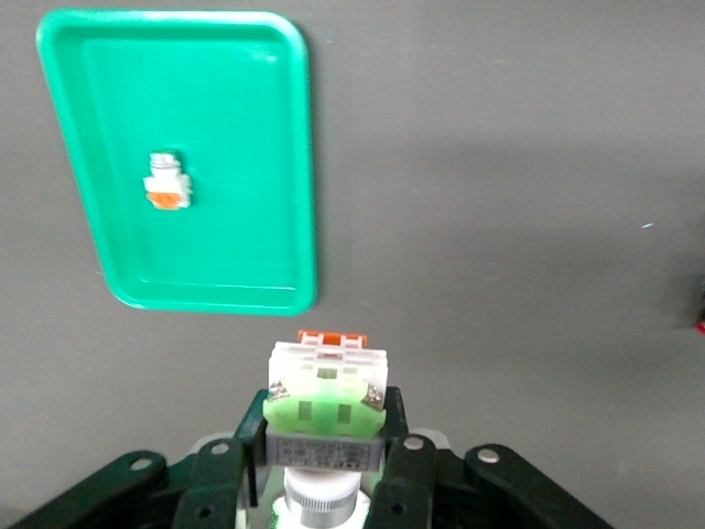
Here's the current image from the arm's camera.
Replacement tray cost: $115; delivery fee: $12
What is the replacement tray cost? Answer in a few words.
$115

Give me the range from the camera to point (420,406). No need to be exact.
I'd estimate 63 cm.

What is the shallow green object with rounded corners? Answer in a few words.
A plastic tray

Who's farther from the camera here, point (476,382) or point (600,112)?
The more distant is point (476,382).

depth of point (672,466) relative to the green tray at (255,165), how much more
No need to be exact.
Looks like 16 cm.

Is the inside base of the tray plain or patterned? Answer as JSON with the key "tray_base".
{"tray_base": "plain"}

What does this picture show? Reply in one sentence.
A black robot gripper holds a white, green and orange part over a grey surface, near a green tray with a small white and orange piece in it.

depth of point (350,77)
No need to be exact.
I'd say 43 cm.

